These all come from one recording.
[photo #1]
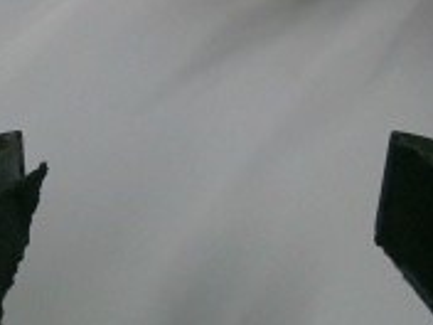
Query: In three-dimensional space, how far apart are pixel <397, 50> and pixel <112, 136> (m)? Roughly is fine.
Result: around 0.16 m
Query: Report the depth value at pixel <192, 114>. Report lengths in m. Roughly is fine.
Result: around 0.24 m
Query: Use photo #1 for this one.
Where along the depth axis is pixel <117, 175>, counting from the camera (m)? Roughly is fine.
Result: around 0.22 m
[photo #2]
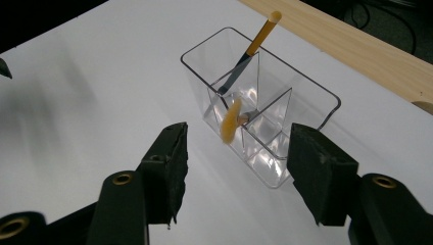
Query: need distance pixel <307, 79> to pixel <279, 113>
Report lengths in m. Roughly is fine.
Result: around 0.05 m
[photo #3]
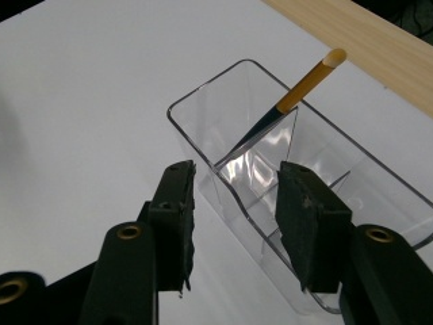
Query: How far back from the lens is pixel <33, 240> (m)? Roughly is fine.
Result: around 0.24 m
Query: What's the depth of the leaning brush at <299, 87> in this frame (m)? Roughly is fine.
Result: around 0.15 m
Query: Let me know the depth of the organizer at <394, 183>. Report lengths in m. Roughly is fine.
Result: around 0.13 m
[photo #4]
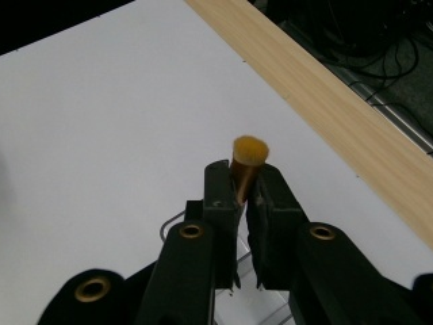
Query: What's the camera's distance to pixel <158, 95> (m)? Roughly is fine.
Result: around 0.36 m
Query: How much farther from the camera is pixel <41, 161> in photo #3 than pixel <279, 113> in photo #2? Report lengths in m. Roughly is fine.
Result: 0.07 m
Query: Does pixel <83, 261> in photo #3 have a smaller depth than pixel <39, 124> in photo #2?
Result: yes
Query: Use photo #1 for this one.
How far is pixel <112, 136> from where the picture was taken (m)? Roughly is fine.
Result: around 0.23 m
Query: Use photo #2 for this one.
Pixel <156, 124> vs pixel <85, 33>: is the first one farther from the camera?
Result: no
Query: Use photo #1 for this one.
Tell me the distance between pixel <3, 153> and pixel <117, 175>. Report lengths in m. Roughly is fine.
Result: around 0.13 m
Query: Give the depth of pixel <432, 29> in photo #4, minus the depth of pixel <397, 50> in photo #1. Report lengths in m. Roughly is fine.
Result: 1.18 m
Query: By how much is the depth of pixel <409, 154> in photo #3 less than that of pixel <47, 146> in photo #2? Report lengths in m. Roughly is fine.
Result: 0.06 m
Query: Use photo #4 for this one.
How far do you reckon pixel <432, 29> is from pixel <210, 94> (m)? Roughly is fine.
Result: around 1.65 m
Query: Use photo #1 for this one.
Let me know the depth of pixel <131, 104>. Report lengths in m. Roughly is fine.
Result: around 0.24 m
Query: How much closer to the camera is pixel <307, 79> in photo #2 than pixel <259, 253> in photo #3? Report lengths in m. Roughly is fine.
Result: 0.03 m
